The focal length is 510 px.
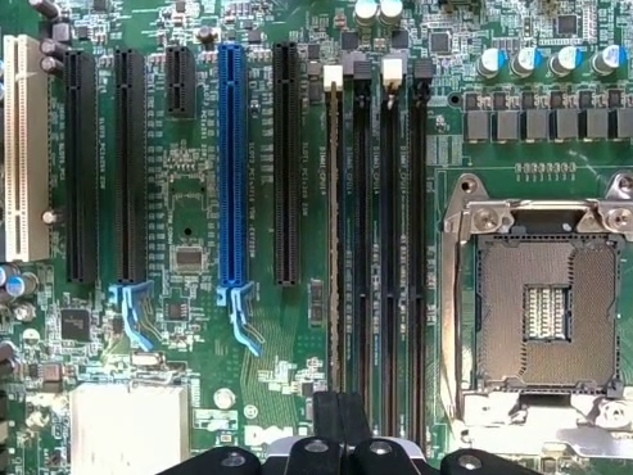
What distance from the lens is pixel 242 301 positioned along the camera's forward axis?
18.6 cm

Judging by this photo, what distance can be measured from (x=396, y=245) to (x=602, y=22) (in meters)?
0.11

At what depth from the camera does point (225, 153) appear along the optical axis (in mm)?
186

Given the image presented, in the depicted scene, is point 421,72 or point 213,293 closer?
point 421,72

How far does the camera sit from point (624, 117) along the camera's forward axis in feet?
0.59

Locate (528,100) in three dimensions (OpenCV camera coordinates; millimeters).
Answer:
(78, -51, 188)

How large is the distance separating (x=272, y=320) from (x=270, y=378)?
0.02 metres

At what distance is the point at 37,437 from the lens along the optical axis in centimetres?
20.6

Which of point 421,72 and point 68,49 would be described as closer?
point 421,72

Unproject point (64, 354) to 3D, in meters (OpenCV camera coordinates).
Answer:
(-0.103, 0.048, 0.203)

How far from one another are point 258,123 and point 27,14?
0.11m

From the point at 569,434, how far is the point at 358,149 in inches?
5.03

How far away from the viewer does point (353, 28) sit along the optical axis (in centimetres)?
19.0

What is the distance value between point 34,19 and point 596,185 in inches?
9.02

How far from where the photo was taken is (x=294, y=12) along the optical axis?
0.627ft

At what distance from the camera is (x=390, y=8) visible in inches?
7.11

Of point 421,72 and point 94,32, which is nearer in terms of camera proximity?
point 421,72

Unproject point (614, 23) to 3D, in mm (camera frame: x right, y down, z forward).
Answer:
(109, -79, 185)

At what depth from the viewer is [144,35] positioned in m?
0.20

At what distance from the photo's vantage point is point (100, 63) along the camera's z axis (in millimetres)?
195

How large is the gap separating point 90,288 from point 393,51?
0.15 metres
